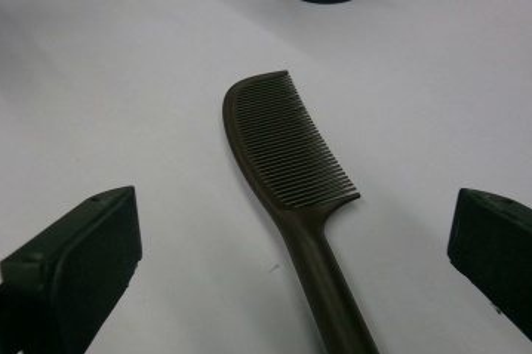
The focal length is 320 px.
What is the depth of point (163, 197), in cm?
17.7
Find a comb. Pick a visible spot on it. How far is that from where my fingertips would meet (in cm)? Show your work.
Where the fingertips would meet: pixel (290, 196), depth ≈ 11.2 cm
Comb: pixel (301, 184), depth ≈ 16.8 cm
Ahead = object depth − fingertip depth = 16.8 − 11.2 = 5.6 cm
Right of the fingertips ≈ 1.0 cm
Down from the fingertips ≈ -0.3 cm
Straight-line distance = √(ahead² + right² + down²) = √(5.6² + 1.0² + (-0.3)²) = 5.7 cm
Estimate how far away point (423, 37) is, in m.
0.226
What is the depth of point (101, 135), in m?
0.202
